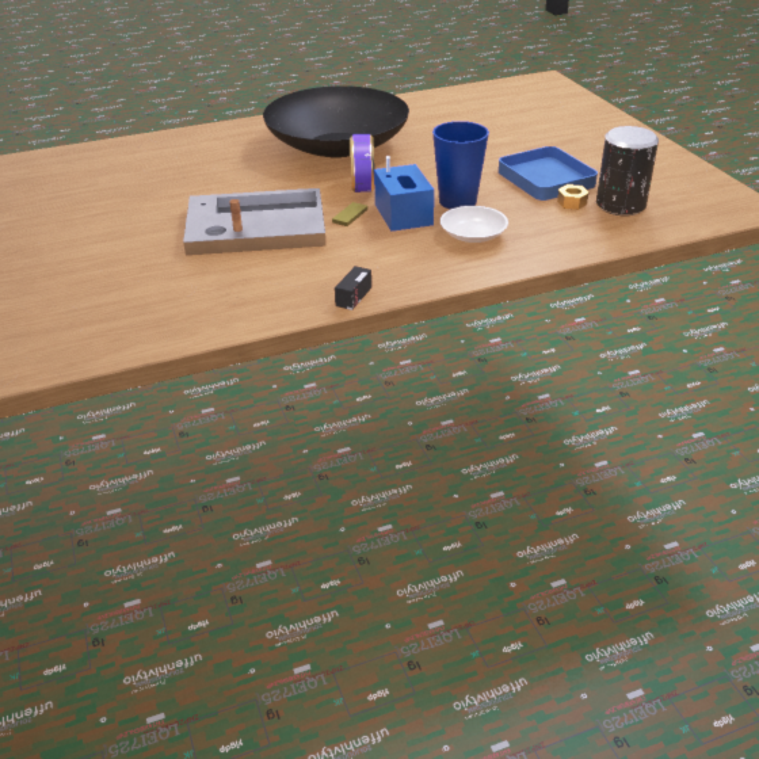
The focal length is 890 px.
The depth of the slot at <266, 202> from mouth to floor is 0.016 m.
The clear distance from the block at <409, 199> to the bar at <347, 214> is 0.014 m.
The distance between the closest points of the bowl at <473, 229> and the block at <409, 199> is 0.015 m.
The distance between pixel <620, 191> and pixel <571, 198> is 0.072 m.
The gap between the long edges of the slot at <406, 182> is 0.021 m.
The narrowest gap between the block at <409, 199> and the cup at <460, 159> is 0.024 m.
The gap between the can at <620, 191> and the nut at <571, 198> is 0.013 m.
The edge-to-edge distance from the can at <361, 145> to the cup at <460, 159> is 0.091 m.
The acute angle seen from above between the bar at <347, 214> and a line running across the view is 61°.
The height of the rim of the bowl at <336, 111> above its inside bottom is 0.058 m.
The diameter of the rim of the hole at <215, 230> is 0.030 m.
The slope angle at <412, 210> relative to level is 90°.
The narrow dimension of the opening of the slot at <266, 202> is 0.052 m.
